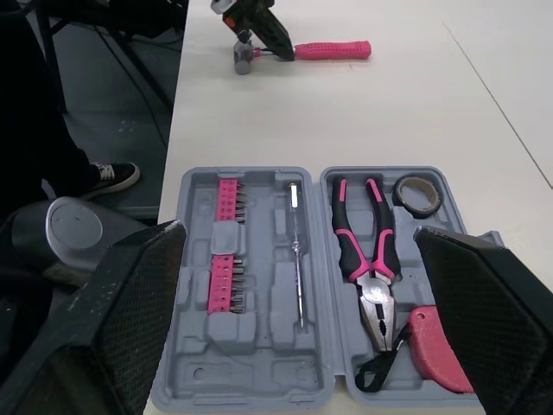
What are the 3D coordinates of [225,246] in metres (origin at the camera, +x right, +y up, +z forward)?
(-0.040, -0.029, 0.273)

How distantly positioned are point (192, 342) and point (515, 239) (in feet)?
0.97

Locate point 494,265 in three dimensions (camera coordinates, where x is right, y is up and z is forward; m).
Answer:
(0.045, -0.011, 0.068)

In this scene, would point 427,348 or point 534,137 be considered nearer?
point 427,348

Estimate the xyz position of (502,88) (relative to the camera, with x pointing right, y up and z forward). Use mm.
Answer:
(294, 157, 427)

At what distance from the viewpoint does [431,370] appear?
22.5 cm

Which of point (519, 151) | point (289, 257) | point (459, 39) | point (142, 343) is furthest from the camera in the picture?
point (459, 39)

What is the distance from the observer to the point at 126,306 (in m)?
0.06

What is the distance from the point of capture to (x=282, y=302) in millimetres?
251

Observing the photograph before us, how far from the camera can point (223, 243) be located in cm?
27.5

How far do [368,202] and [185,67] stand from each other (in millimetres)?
296

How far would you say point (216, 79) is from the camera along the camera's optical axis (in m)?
0.42

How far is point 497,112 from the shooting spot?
1.315ft

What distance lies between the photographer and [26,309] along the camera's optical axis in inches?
11.49

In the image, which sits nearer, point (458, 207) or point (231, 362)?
point (231, 362)

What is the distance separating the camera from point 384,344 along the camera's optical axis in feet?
0.78

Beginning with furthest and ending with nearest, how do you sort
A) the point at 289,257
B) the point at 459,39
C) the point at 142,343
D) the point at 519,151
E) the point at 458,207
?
the point at 459,39 > the point at 519,151 > the point at 458,207 > the point at 289,257 > the point at 142,343

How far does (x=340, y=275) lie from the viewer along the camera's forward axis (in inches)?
10.42

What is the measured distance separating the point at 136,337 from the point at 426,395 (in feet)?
0.74

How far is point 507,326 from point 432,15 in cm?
59.5

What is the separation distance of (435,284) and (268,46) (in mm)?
423

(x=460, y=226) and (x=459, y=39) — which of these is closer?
(x=460, y=226)

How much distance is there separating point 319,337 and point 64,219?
294 millimetres
